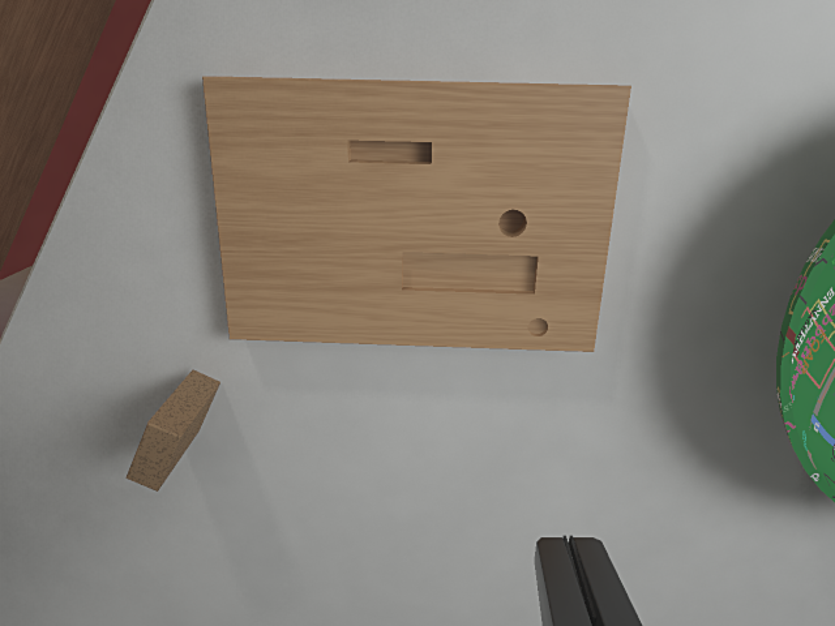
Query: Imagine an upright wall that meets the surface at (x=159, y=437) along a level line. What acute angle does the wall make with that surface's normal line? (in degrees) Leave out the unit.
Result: 1
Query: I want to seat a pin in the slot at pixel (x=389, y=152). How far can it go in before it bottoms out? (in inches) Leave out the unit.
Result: 0.3
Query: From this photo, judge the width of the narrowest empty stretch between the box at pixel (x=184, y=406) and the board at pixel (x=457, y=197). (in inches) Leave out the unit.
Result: 1.4
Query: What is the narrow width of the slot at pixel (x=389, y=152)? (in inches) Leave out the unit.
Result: 0.4
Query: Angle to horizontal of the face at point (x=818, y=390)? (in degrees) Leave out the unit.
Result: 38
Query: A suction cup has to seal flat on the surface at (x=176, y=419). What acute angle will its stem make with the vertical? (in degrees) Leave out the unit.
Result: 90
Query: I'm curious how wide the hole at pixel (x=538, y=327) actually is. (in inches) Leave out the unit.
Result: 0.4
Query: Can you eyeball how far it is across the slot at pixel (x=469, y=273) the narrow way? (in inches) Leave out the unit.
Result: 0.8
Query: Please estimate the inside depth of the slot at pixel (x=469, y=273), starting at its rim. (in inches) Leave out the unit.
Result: 0.2
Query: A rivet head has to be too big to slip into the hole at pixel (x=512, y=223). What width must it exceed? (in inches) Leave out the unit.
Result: 0.5
